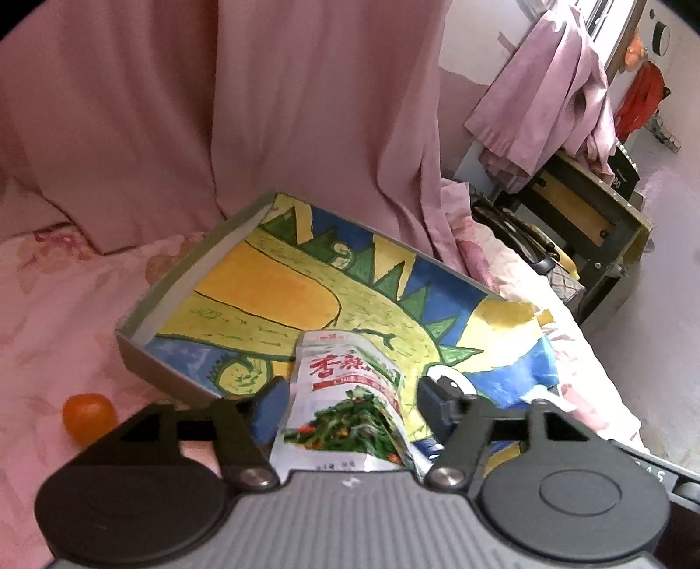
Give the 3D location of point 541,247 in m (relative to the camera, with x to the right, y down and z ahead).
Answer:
(0.350, -0.107, 0.522)

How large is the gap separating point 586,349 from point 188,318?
1.530 feet

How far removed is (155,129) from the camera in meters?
0.265

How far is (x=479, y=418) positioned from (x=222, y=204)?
0.373m

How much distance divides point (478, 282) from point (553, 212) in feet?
1.740

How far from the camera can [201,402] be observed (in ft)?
0.534

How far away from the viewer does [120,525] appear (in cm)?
3.7

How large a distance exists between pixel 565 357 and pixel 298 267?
13.57 inches

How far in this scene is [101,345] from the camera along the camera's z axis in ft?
0.550

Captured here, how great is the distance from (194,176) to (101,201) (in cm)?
12.1

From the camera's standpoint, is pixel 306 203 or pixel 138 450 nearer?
pixel 138 450

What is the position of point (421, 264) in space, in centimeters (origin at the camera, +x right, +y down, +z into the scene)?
(8.1, -4.7, 36.9)

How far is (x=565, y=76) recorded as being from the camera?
1.524 feet

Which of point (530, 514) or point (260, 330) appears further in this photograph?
point (260, 330)

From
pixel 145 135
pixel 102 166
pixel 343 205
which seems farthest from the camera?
pixel 343 205

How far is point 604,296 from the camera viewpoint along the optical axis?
1443mm

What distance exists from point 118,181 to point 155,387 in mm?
236

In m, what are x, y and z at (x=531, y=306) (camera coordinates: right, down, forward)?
(0.226, 0.002, 0.365)

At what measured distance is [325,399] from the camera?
0.168m

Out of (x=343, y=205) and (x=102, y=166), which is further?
(x=343, y=205)

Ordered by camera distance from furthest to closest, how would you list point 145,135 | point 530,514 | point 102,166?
1. point 145,135
2. point 102,166
3. point 530,514

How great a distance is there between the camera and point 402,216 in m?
0.431

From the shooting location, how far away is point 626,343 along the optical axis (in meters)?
1.352
